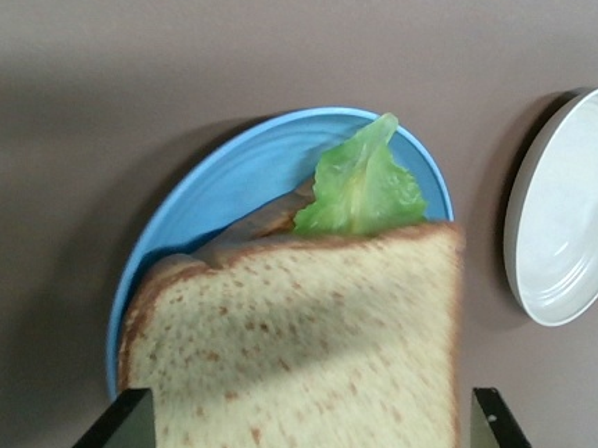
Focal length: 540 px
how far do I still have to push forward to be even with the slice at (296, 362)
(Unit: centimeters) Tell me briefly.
Approx. 4.8 cm.
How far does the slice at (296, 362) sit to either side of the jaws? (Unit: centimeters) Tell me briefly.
Around 1.1 cm to the left.
